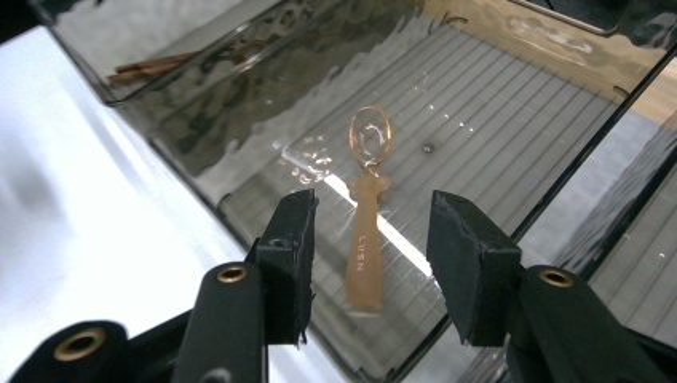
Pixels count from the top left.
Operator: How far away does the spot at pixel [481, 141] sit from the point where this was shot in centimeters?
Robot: 22.9 centimeters
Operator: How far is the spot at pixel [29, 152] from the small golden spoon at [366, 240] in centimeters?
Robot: 28.4 centimeters
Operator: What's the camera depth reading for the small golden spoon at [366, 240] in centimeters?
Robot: 19.4 centimeters
